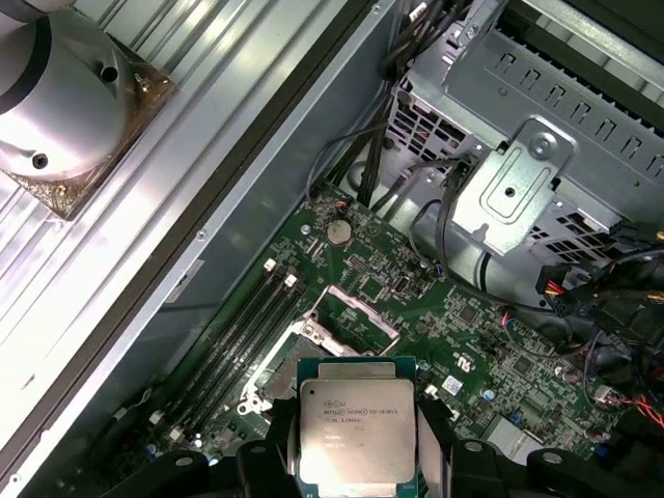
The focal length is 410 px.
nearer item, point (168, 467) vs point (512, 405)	point (168, 467)
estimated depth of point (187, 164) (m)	0.374
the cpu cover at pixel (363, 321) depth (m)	0.331
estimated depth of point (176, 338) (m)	0.306
